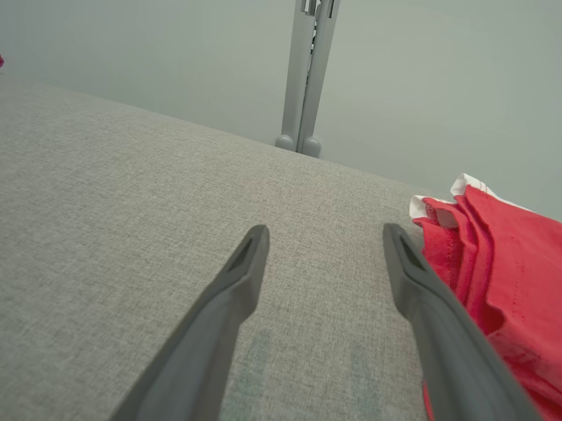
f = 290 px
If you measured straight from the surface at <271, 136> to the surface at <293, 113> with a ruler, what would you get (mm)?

73

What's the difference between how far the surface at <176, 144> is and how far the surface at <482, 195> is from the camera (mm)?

96

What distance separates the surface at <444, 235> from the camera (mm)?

146

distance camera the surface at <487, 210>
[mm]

159

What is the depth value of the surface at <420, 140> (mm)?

555

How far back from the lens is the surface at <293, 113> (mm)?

588

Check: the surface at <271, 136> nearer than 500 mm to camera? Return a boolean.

false

